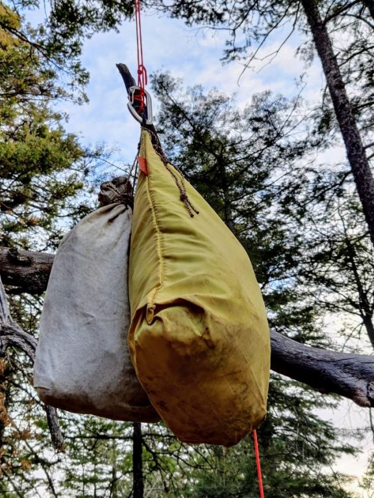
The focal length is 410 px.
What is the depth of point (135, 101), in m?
1.592
